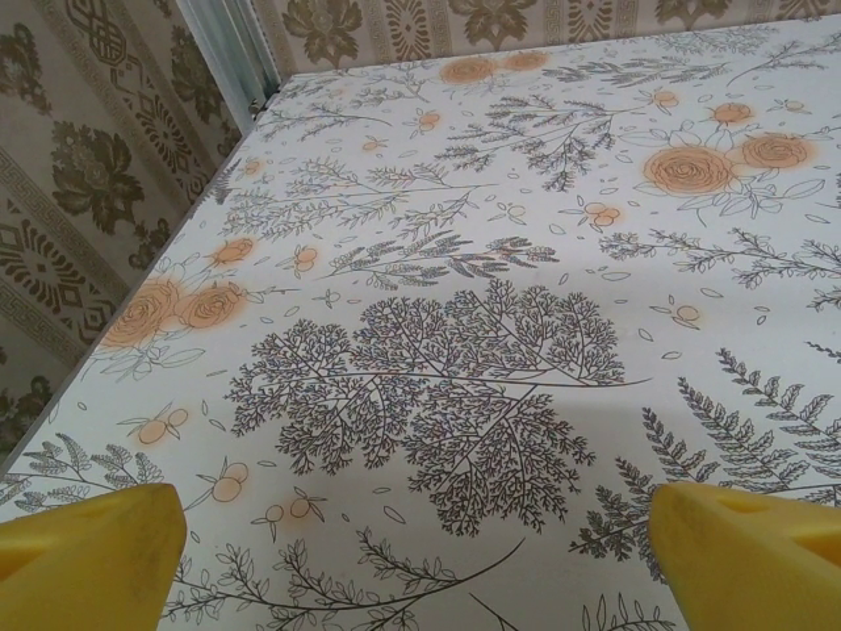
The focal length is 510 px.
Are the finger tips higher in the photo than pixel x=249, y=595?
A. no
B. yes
B.
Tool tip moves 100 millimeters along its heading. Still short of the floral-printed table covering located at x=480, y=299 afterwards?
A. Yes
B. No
A.
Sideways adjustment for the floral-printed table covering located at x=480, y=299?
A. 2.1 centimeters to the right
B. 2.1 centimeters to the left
A.
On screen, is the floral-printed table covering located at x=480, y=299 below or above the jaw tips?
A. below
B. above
B.
